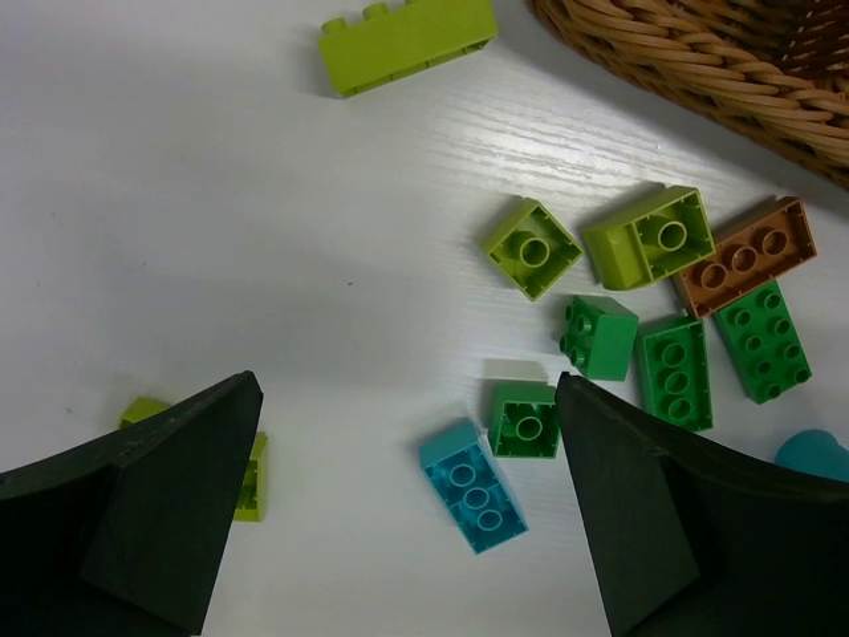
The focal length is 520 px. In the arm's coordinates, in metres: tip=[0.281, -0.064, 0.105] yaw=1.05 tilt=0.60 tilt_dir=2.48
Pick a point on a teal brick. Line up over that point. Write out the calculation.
Teal brick: at (474, 485)
Spot straight below the gripper: (393, 300)
Gap right in the picture ≈ 0.038 m
Gap up in the picture ≈ -0.094 m
Picture right, in the arm's axes = (cos(yaw), sin(yaw)) = (cos(1.05), sin(1.05)) = (0.498, 0.867)
Picture up, in the arm's axes = (-sin(yaw), cos(yaw)) = (-0.867, 0.498)
Move = gap right · picture right + gap up · picture up = 0.038 · (0.498, 0.867) + (-0.094) · (-0.867, 0.498) = (0.100, -0.014) m
New position = tip + move = (0.281, -0.064) + (0.100, -0.014) = (0.381, -0.078) m
Length of the move = √(0.100² + (-0.014)²) = 0.101 m
Lined up already (within 0.02 m)? 0.101 ≥ 0.02, so no
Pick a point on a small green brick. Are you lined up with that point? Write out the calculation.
Small green brick: at (522, 418)
Spot straight below the gripper: (393, 300)
Gap right in the picture ≈ 0.060 m
Gap up in the picture ≈ -0.056 m
Picture right, in the arm's axes = (cos(yaw), sin(yaw)) = (cos(1.05), sin(1.05)) = (0.498, 0.867)
Picture up, in the arm's axes = (-sin(yaw), cos(yaw)) = (-0.867, 0.498)
Move = gap right · picture right + gap up · picture up = 0.060 · (0.498, 0.867) + (-0.056) · (-0.867, 0.498) = (0.078, 0.024) m
New position = tip + move = (0.281, -0.064) + (0.078, 0.024) = (0.359, -0.040) m
Length of the move = √(0.078² + 0.024²) = 0.082 m
Lined up (within 0.02 m)? 0.082 ≥ 0.02, so no
